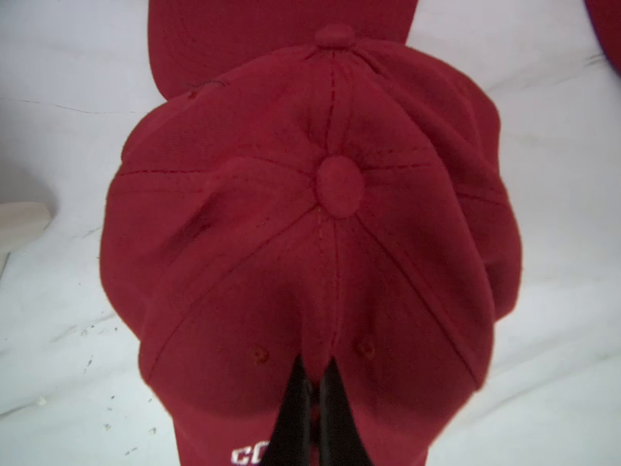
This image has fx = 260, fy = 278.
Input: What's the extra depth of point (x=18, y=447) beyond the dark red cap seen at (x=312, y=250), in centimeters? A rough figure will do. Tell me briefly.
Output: About 8 centimetres.
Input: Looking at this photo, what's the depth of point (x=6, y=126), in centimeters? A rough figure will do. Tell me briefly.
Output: Maybe 16 centimetres.
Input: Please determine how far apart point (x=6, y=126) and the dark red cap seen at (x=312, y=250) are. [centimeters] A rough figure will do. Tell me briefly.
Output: That's roughly 21 centimetres.
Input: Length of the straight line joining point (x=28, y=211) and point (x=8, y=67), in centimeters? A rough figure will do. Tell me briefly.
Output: About 9 centimetres.
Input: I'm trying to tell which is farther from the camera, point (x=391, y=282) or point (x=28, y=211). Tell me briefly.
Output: The more distant is point (x=28, y=211).
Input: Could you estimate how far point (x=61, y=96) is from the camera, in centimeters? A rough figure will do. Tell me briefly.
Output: The depth is 16 centimetres.
